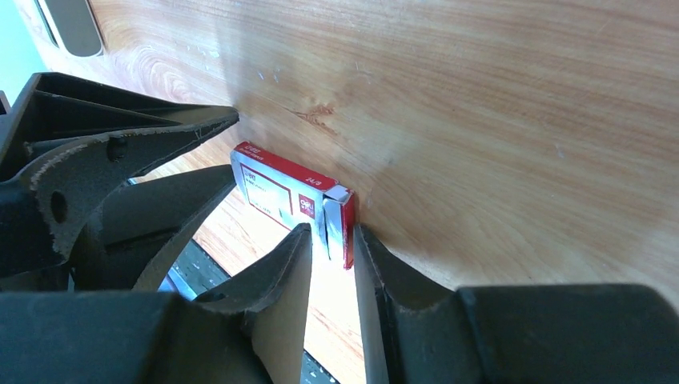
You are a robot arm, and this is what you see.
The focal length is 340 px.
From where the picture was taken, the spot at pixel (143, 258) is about 5.3 in away.
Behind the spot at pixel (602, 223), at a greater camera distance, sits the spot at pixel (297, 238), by 1.4 in.
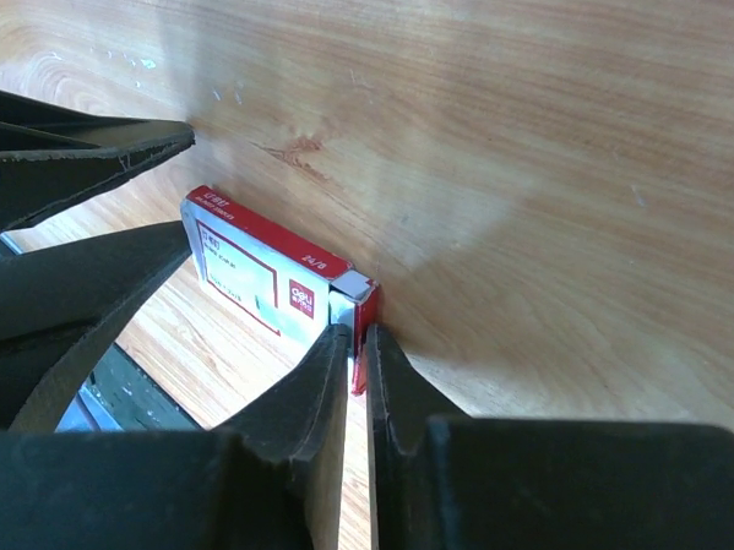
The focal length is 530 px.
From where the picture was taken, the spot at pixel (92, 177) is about 5.2 in away.
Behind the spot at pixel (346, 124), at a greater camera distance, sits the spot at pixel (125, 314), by 1.2 in.
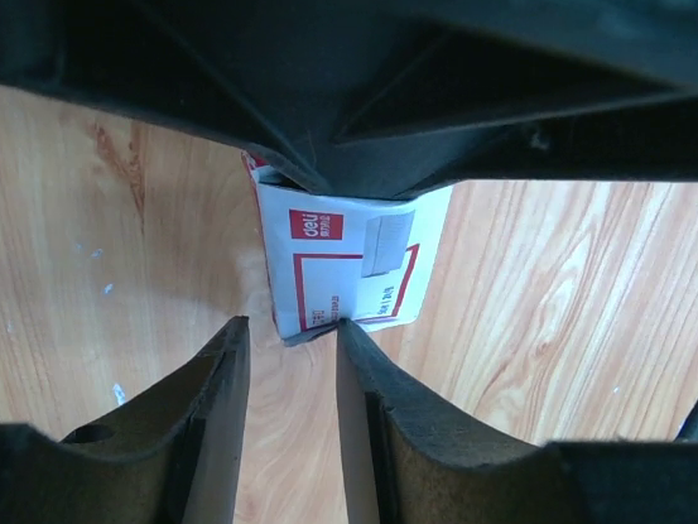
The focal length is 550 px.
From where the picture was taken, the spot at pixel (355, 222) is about 4.4 in away.
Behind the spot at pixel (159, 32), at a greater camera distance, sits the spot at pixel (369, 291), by 3.4 in.
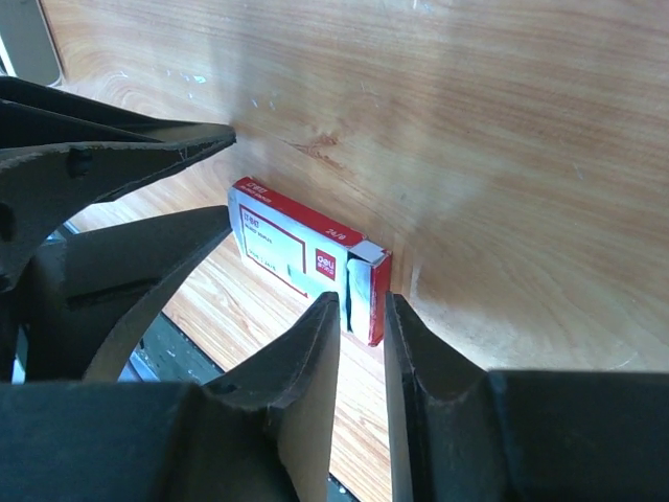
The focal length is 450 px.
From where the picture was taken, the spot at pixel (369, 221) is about 6.0 in away.
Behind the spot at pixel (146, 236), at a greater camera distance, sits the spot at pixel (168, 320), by 7.9 in.
